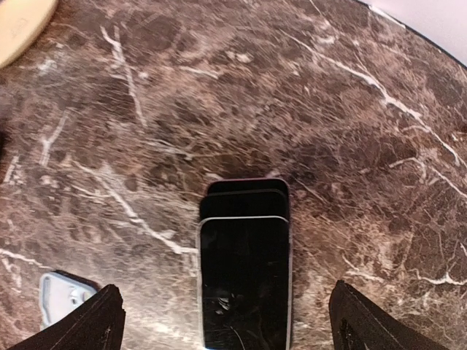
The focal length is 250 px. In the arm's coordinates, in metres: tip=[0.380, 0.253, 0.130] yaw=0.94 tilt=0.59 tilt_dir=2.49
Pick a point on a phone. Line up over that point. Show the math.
Phone: pixel (245, 251)
Spot straight below the gripper: (226, 260)
Error right in the picture: about 0.015 m
Error up in the picture: about 0.007 m
Picture right, in the arm's axes = (cos(yaw), sin(yaw)) = (cos(0.94), sin(0.94)) = (0.590, 0.808)
Picture up, in the arm's axes = (-sin(yaw), cos(yaw)) = (-0.808, 0.590)
Move = error right * picture right + error up * picture up = 0.015 * (0.590, 0.808) + 0.007 * (-0.808, 0.590) = (0.003, 0.016) m
Goal = tip + move = (0.380, 0.253) + (0.003, 0.016) = (0.383, 0.269) m
Distance to move = sqrt(0.003^2 + 0.016^2) = 0.016 m
Lined up to begin with (within 0.02 m)? 0.016 < 0.02, so yes
